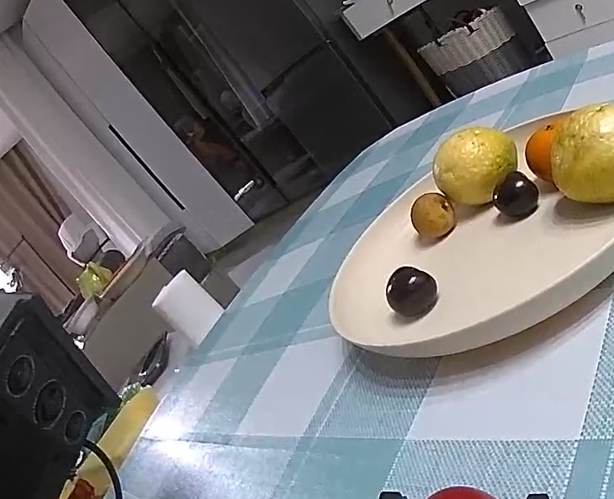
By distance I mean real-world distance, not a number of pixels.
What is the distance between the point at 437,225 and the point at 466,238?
21mm

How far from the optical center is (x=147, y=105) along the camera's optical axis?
316.7 centimetres

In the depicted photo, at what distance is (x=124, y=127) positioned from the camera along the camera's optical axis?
3.40 metres

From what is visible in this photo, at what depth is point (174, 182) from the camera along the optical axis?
11.611ft

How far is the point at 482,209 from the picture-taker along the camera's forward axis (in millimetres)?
314

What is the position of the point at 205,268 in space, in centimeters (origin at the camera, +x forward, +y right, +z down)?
(201.1, -39.8, 5.7)

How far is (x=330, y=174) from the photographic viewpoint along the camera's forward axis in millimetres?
2670

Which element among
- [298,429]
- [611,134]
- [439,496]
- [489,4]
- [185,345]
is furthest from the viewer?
[489,4]

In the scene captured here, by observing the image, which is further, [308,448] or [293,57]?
[293,57]

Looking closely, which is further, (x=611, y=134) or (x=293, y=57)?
(x=293, y=57)

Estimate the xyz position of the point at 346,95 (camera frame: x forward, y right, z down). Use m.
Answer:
(2.242, 0.140, -0.687)

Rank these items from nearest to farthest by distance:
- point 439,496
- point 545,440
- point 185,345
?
point 439,496
point 545,440
point 185,345

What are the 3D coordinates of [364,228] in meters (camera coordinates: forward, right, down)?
(0.467, 0.051, -0.019)

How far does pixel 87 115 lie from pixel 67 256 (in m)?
1.25

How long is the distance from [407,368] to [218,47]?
2551mm

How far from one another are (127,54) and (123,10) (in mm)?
303

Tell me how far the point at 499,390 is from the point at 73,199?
3.99 m

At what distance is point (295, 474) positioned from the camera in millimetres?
245

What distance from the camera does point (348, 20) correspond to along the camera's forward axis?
201.9cm

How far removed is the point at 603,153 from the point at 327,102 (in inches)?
87.31

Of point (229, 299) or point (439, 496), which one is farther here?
point (229, 299)

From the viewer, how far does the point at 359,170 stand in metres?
0.67

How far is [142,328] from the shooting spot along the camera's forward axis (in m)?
1.35
